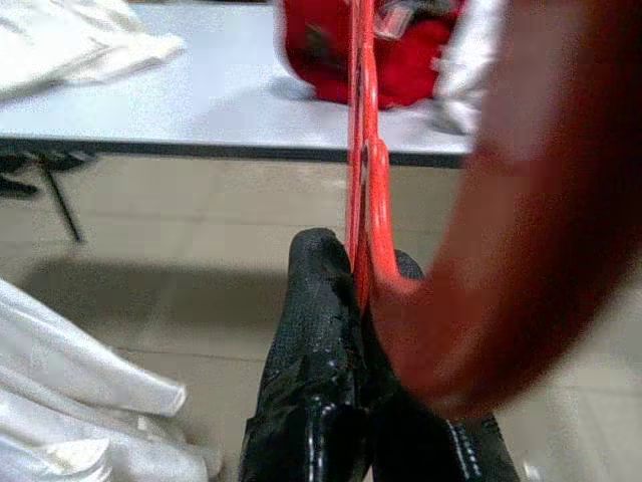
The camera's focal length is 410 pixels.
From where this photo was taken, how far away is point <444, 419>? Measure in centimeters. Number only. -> 7.2
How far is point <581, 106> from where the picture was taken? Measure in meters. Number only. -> 0.062
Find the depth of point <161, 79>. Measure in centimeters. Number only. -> 54.6
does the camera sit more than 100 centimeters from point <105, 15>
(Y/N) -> N
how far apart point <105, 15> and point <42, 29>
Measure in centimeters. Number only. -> 8.2
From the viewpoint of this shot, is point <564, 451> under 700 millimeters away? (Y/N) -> N
